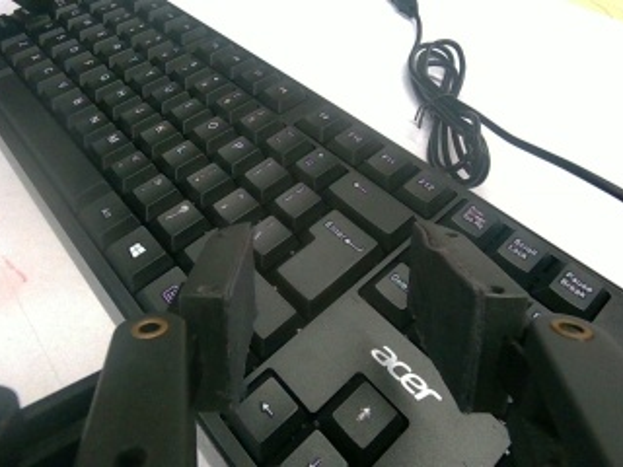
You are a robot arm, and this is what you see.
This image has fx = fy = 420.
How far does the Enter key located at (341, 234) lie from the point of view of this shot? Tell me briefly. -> Looks like 15.0 centimeters.
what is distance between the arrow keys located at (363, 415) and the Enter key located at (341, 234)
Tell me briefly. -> Roughly 6.0 centimeters in a straight line.
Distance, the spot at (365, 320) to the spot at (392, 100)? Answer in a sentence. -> It's about 14.5 centimeters.
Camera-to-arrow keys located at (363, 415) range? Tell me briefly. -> Approximately 11.6 centimeters.
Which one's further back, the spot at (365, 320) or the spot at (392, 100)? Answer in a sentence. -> That would be the spot at (392, 100).
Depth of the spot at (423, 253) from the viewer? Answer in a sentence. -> That's 9.2 centimeters.
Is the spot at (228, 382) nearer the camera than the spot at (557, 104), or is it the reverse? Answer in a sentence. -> The nearer one is the spot at (228, 382).
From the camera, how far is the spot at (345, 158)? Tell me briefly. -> 17.8 centimeters.
